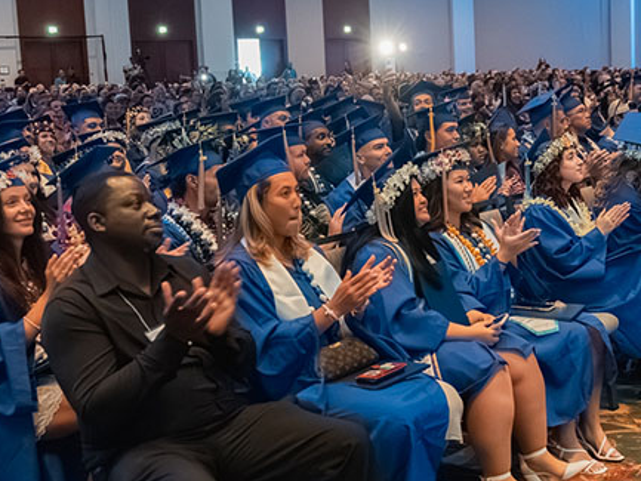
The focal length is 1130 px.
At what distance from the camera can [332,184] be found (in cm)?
742

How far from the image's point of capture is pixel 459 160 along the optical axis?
419 cm

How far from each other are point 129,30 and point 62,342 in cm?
2048

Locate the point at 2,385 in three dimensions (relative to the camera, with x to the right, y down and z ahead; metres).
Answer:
(-0.94, 0.43, 3.59)

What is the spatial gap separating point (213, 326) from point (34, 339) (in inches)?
41.0

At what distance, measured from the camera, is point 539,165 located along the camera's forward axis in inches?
194

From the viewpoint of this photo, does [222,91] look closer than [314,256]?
No

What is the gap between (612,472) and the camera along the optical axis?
4.24m

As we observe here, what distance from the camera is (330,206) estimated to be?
6070 mm

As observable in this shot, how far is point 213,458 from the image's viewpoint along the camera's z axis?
3.09m

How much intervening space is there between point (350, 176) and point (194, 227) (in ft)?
8.60

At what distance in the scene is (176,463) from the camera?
9.65 feet

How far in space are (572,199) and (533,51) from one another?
23.2 meters

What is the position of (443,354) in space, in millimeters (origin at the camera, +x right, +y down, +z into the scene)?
(412, 382, 3782)

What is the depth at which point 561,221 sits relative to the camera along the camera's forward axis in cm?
484

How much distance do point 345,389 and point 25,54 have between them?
63.4 ft

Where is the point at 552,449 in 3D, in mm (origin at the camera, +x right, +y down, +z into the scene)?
(894, 807, 4305)

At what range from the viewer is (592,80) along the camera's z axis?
15631 millimetres

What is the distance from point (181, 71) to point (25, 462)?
20.5 metres

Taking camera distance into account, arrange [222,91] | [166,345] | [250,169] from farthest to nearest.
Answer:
1. [222,91]
2. [250,169]
3. [166,345]

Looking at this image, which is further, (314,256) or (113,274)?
(314,256)

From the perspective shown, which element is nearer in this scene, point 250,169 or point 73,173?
point 250,169

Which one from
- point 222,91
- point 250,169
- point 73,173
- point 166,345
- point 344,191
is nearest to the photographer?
point 166,345
